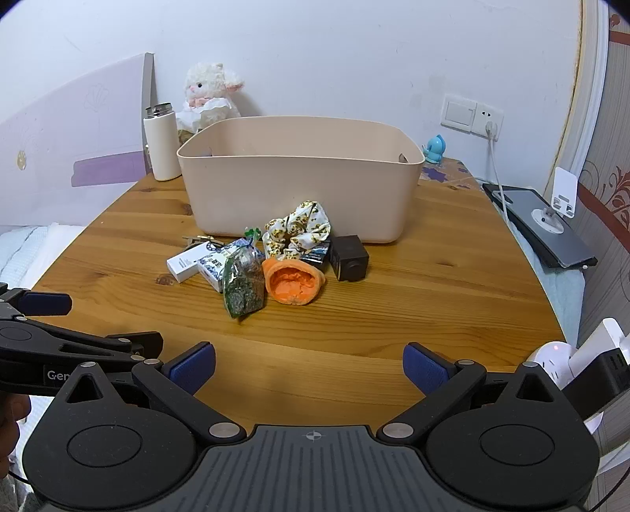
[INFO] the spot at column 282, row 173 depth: 0.294 m
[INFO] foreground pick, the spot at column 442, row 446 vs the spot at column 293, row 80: the spot at column 442, row 446
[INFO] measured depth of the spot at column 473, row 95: 0.564 m
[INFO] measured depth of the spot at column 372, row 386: 0.233 m
